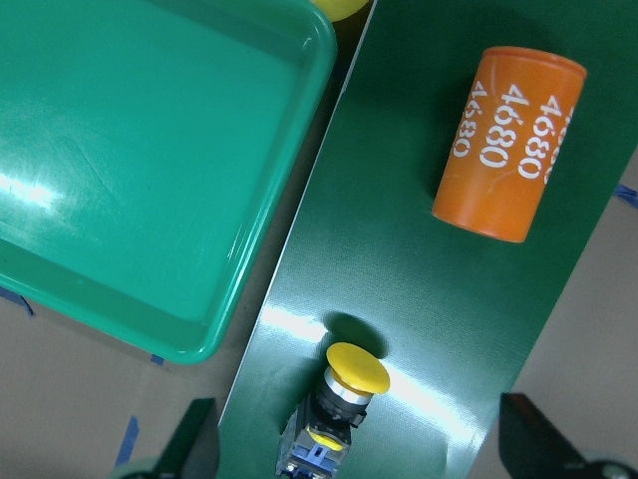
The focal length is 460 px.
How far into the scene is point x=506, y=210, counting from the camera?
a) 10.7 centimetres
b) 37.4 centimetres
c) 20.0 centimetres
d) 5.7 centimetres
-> c
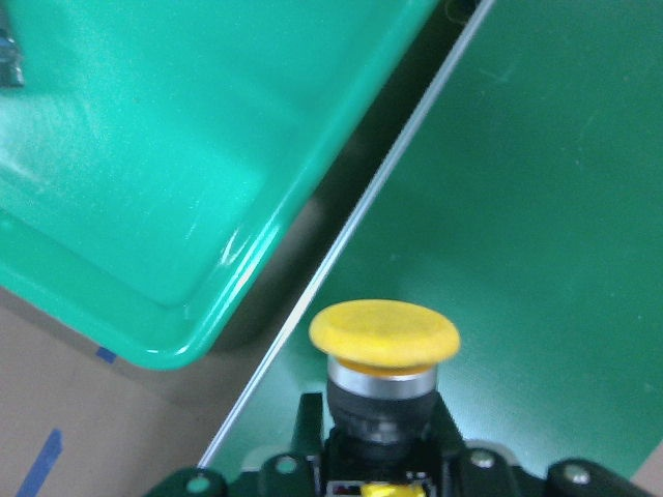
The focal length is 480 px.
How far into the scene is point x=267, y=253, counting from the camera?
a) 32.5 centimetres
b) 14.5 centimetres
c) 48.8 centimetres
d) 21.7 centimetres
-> d
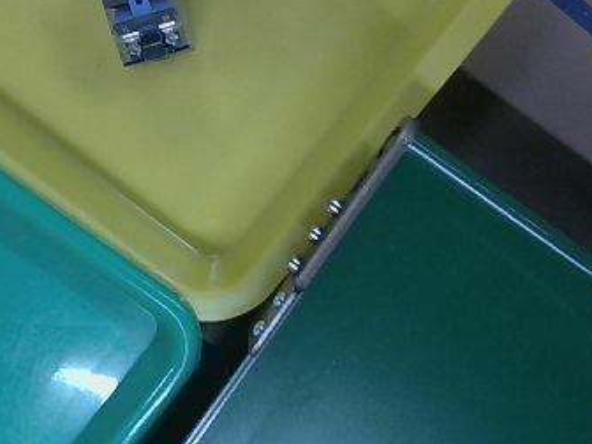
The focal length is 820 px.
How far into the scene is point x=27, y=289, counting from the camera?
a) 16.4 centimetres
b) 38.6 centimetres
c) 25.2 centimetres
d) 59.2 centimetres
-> b
